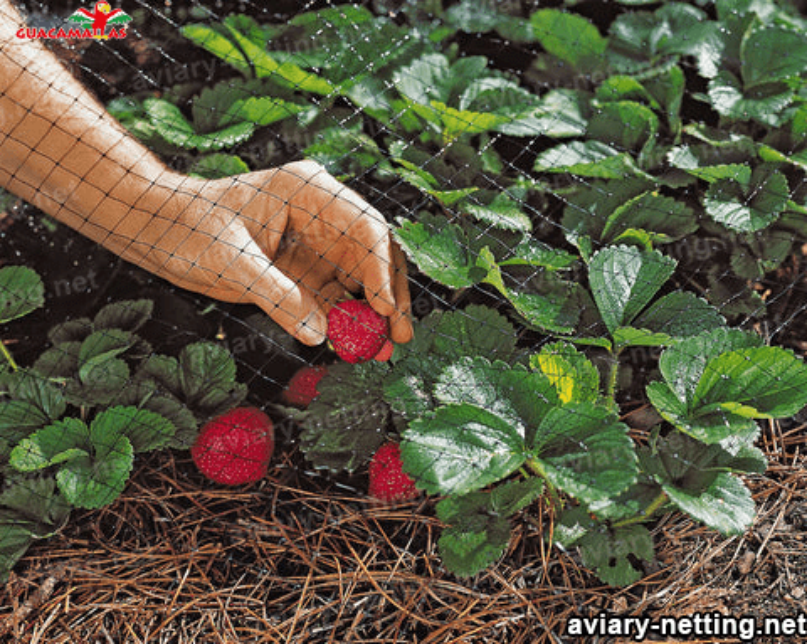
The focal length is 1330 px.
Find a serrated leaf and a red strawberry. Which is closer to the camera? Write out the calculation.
Serrated leaf: at (461, 449), depth ≈ 60.9 cm
Red strawberry: at (236, 446), depth ≈ 68.0 cm
Depths: 60.9 < 68.0
Answer: serrated leaf
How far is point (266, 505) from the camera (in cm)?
69.6
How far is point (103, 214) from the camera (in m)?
0.71
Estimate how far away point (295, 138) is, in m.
0.78
